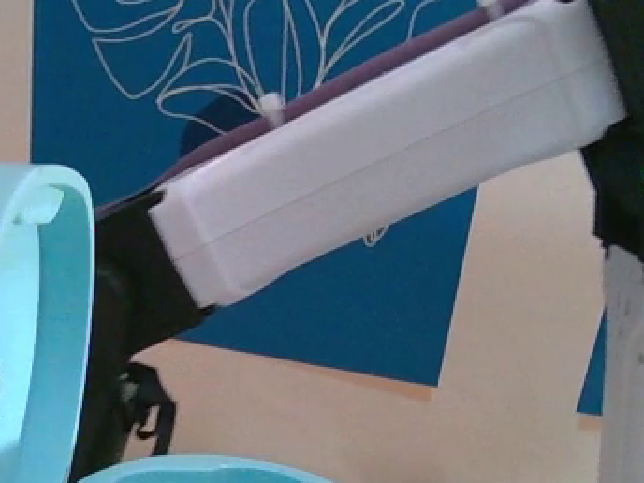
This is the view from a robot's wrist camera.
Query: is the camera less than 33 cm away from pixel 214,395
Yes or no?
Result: no
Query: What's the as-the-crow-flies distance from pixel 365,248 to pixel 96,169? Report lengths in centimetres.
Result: 26.4 cm
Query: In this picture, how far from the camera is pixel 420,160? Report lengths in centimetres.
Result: 28.5 cm
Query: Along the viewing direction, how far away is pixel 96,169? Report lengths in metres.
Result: 0.691 m
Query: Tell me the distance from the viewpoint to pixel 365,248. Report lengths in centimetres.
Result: 67.6 cm
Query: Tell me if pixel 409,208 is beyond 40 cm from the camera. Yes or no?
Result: no
